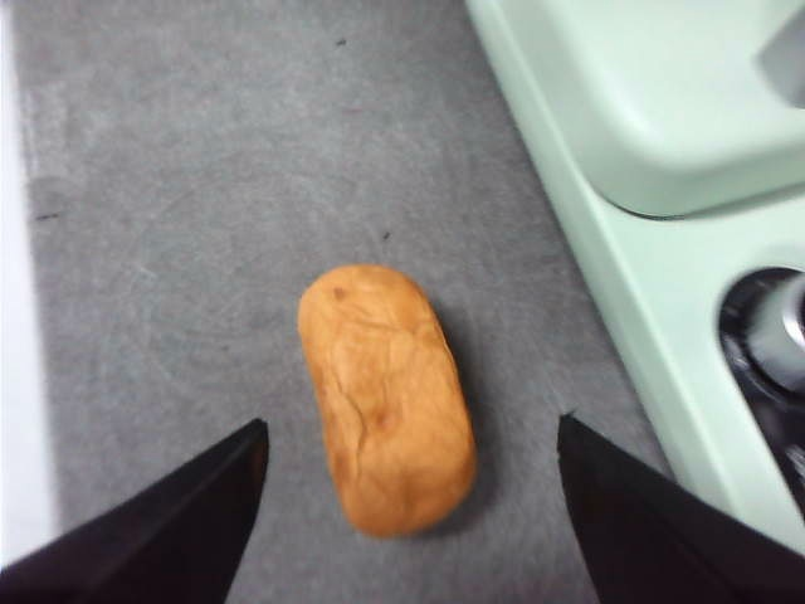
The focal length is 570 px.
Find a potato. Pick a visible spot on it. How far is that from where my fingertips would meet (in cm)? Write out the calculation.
Where the fingertips would meet: pixel (417, 436), depth: about 12.3 cm
Potato: pixel (386, 398), depth: about 17.5 cm
Forward = object depth - fingertip depth = 17.5 - 12.3 = 5.2 cm
Right of the fingertips: about -0.9 cm
Down from the fingertips: about 0.1 cm
Total distance = sqrt(forward^2 + right^2 + down^2) = sqrt(5.2^2 + (-0.9)^2 + 0.1^2) = 5.3 cm
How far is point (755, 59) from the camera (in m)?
0.176
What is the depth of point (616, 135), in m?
0.176
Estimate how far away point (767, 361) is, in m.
0.170
